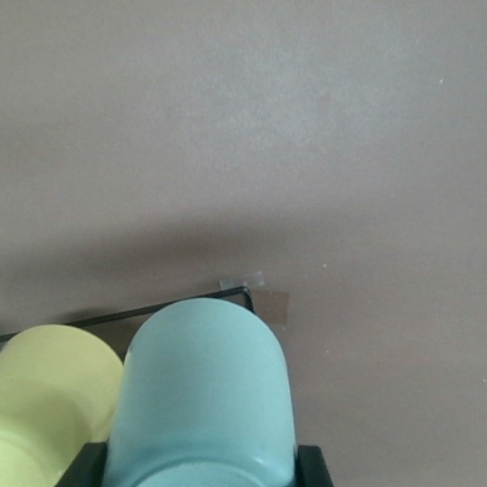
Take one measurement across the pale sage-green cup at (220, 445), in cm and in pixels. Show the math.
Actual size ≈ 5.8 cm
Edge pixels: (108, 445), (296, 445)
Apparent size = 296 - 108 = 188 px
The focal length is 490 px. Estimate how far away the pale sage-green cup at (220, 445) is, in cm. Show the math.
Distance = focal length × actual size / apparent size = 490 × 5.8 / 188 = 15.1 cm
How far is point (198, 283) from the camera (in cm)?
33.9
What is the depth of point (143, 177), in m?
0.321
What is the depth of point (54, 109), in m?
0.309
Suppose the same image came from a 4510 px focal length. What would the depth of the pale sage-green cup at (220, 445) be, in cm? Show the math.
Distance = focal length × actual size / apparent size = 4510 × 5.8 / 188 = 139.1 cm
